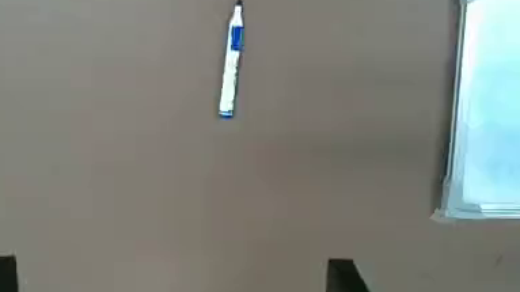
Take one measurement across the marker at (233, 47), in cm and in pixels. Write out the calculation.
Physical size ≈ 13.8 cm
Edge pixels: (226, 117), (239, 0)
Size in pixels = √((239 - 226)² + (117 - 0)²) = 118 px
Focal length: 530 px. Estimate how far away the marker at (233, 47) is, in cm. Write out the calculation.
Depth = focal length × physical size / size in pixels = 530 × 13.8 / 118 = 62.0 cm
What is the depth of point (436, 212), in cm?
63.3
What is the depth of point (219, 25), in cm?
61.5
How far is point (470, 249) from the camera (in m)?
0.638
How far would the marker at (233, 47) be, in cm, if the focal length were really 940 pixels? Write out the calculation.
Depth = focal length × physical size / size in pixels = 940 × 13.8 / 118 = 109.9 cm
